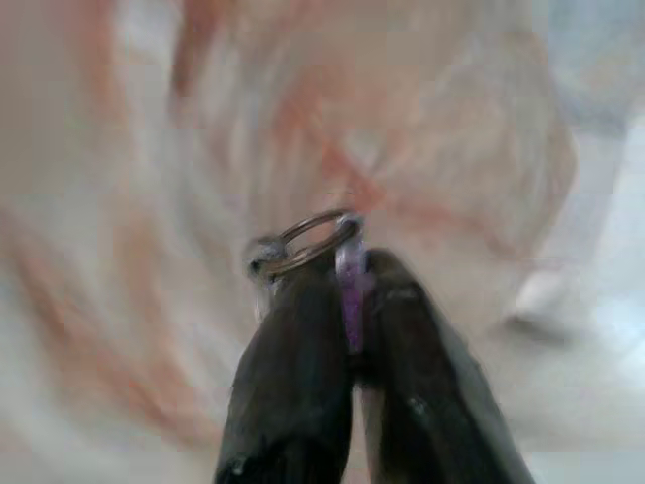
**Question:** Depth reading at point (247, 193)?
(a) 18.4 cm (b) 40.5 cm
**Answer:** a

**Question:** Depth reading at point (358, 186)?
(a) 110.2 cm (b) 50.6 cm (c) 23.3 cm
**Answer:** c

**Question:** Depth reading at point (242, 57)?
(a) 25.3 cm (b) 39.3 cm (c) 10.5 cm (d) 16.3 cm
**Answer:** d

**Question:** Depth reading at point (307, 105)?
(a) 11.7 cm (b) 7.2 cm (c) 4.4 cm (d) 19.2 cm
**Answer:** d

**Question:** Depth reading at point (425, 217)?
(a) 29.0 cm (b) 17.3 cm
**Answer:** a

